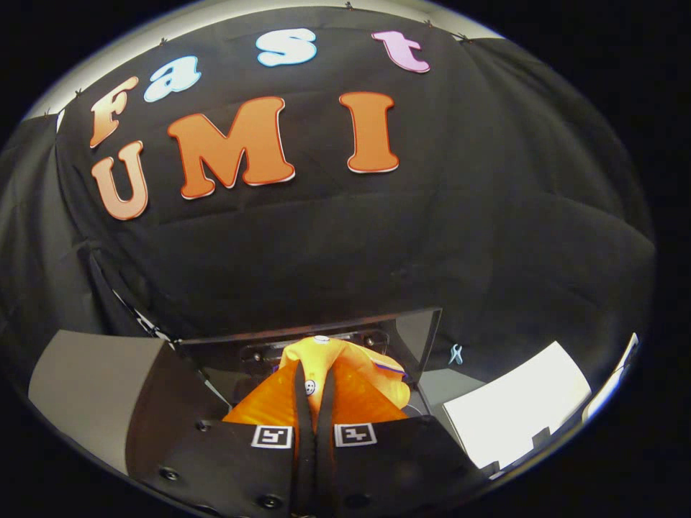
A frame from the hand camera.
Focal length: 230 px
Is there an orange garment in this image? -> Yes.
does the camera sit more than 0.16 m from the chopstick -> Not in the image.
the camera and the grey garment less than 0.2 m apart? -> No grey garment visible.
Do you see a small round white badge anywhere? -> Yes.
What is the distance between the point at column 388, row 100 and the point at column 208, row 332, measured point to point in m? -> 1.352 m.
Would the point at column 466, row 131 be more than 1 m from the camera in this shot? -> No.
